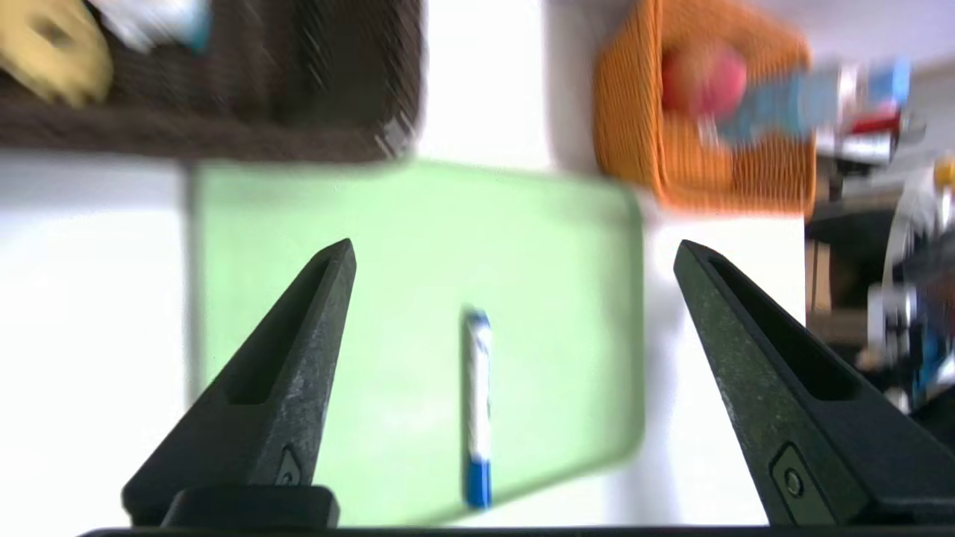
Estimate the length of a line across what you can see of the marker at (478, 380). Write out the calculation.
Actual size ≈ 14.8 cm
Endpoints: (478, 508), (479, 311)
Apparent size = √((479 - 478)² + (508 - 311)²) = 197 px
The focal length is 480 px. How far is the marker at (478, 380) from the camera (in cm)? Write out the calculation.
Depth = focal length × actual size / apparent size = 480 × 14.8 / 197 = 36.1 cm
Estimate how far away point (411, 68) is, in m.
0.240
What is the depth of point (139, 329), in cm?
25.9
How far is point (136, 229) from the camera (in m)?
0.259
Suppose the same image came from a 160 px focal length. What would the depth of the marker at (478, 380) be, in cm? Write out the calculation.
Depth = focal length × actual size / apparent size = 160 × 14.8 / 197 = 12.0 cm
